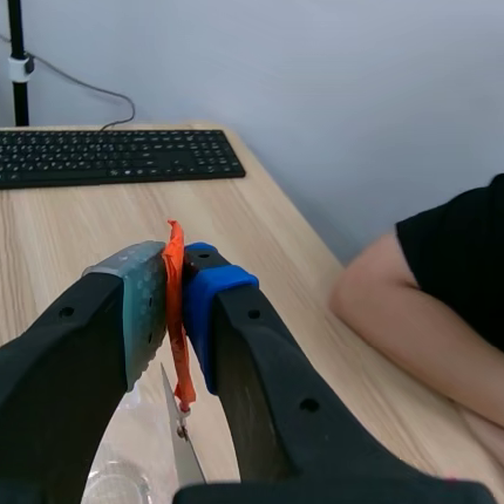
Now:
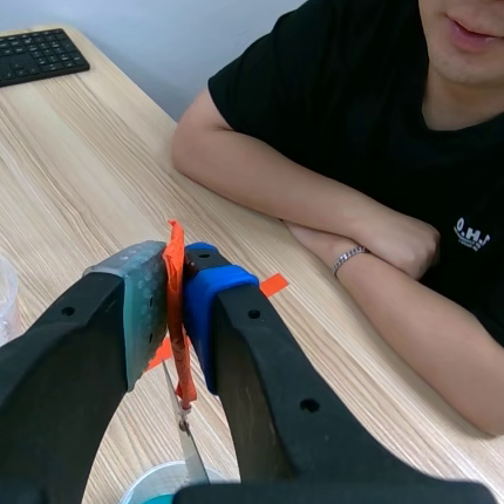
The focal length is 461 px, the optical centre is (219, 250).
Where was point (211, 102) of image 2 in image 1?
[400, 253]
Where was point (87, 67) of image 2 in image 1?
[243, 174]
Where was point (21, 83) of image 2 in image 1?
[178, 181]
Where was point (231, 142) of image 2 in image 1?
[418, 306]
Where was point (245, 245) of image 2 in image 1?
[411, 426]
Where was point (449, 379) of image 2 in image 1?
out of view
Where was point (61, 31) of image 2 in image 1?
[221, 132]
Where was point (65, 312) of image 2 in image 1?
on the gripper
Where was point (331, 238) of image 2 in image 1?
out of view
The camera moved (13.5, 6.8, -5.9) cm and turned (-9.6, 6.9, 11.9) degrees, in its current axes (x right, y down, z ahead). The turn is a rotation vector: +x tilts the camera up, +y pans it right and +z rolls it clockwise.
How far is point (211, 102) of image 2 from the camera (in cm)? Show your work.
Match in image 1: (400, 253)
Lens distortion: small
Without the rotation = (400, 253) rotated by (9.6, -6.9, -11.9) degrees = (331, 146)
Parallax in x = 331 − 211 = 120 px
Pixels from centre = 331 − 219 = 112 px
Depth = (focal length × move right − pixels from centre × move ahead) / parallax = (461 × 13.5 − 112 × (-5.9)) / 120 = (6223.5 − (-660.8)) / 120 = 6884.3 / 120 = 57.4 cm
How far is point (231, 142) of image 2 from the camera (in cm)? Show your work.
Match in image 1: (418, 306)
Lens distortion: small
Without the rotation = (418, 306) rotated by (9.6, -6.9, -11.9) degrees = (355, 193)
Parallax in x = 355 − 231 = 124 px
Pixels from centre = 355 − 219 = 136 px
Depth = (focal length × move right − pixels from centre × move ahead) / parallax = (461 × 13.5 − 136 × (-5.9)) / 124 = (6223.5 − (-802.4)) / 124 = 7025.9 / 124 = 56.7 cm
